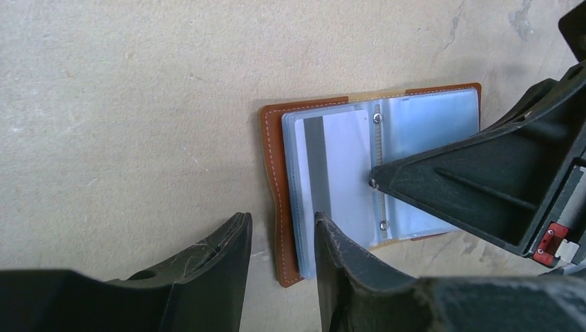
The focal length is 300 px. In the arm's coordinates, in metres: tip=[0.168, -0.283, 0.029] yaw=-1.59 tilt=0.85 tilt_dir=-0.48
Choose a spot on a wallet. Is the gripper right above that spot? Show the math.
Wallet: pixel (332, 136)
Where the gripper would land: (267, 210)
Offset right in the image ≈ 0.034 m
Offset up in the image ≈ 0.041 m
Image right, in the arm's axes = (cos(yaw), sin(yaw)) = (cos(-1.59), sin(-1.59)) = (-0.019, -1.000)
Image up, in the arm's axes = (-sin(yaw), cos(yaw)) = (1.000, -0.019)
Move = offset right * image right + offset up * image up = 0.034 * (-0.019, -1.000) + 0.041 * (1.000, -0.019) = (0.040, -0.035) m
Goal = tip + move = (0.168, -0.283) + (0.040, -0.035) = (0.208, -0.318) m
Distance to move = sqrt(0.040^2 + (-0.035)^2) = 0.053 m
Lined up (within 0.02 m)? 0.053 >= 0.02, so no
